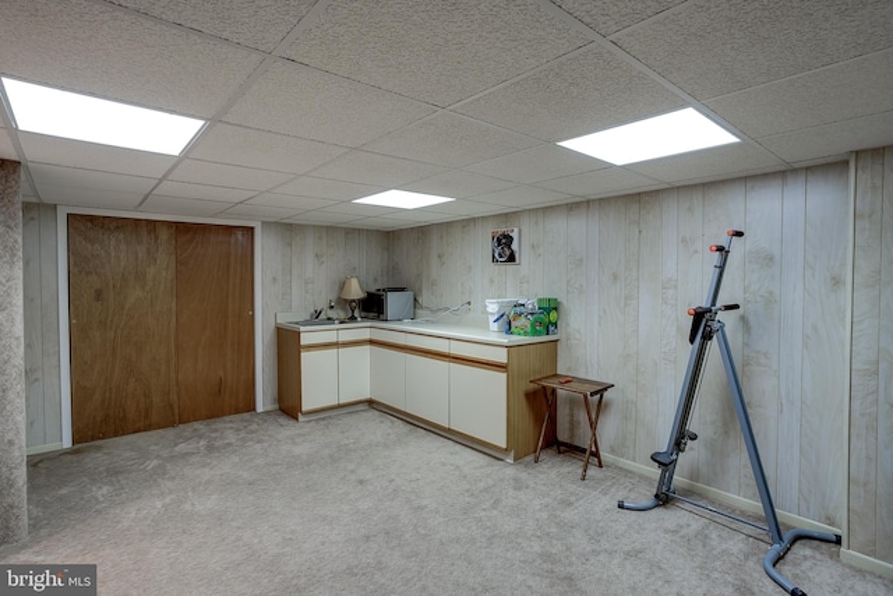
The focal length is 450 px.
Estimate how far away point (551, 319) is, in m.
3.893
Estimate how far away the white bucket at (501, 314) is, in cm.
412.9
